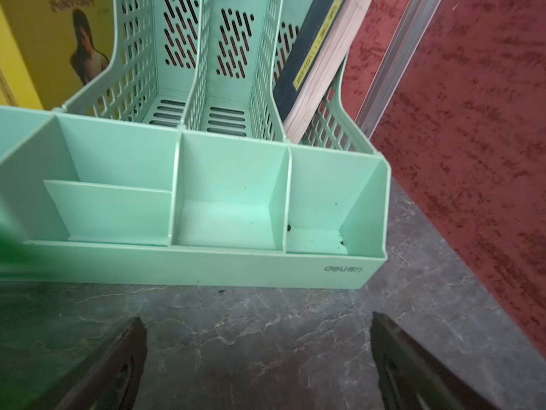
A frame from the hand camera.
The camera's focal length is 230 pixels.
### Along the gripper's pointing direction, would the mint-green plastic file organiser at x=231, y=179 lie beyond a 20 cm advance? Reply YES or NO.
NO.

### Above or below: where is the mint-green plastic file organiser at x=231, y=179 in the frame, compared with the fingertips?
Above.

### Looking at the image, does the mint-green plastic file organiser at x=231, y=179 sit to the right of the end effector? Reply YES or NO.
NO.

